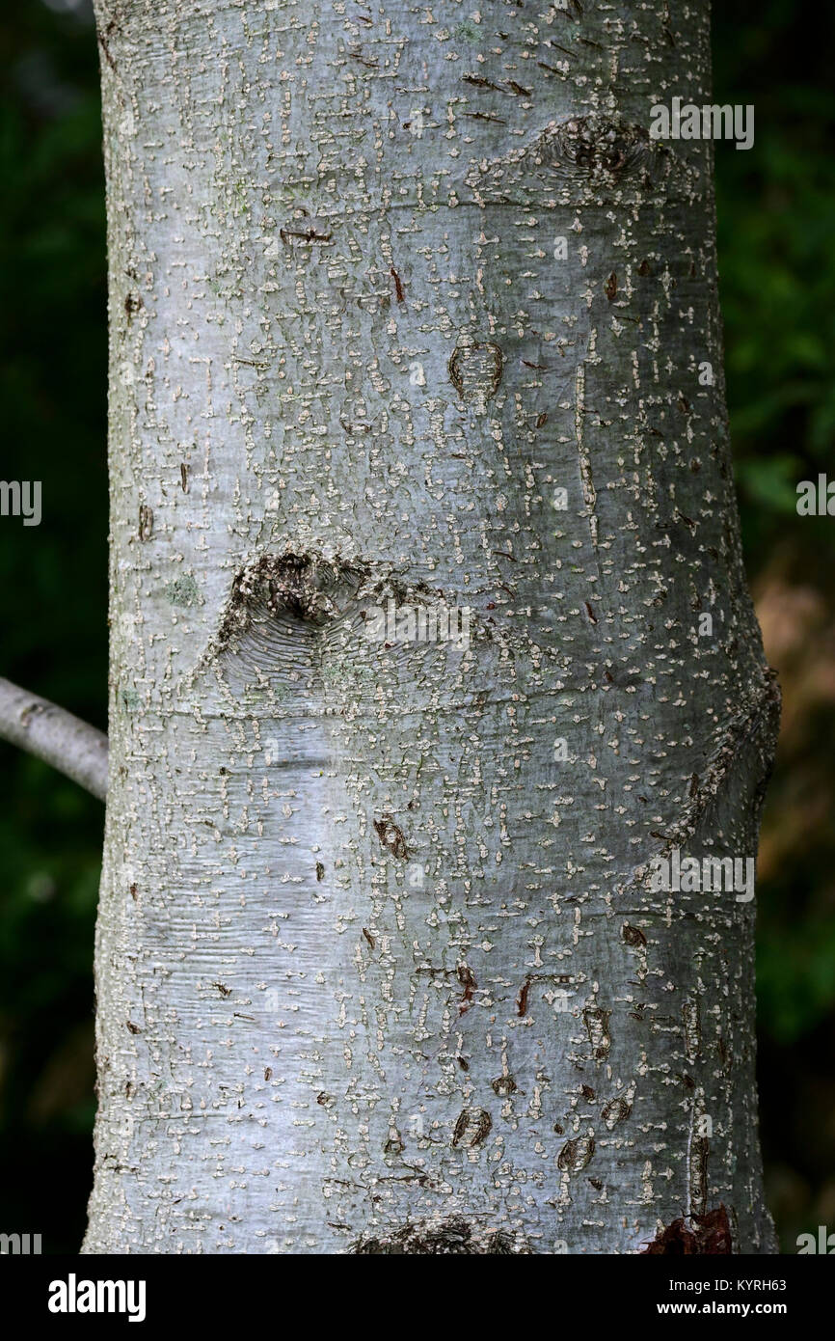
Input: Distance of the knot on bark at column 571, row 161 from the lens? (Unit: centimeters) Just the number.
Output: 77.2
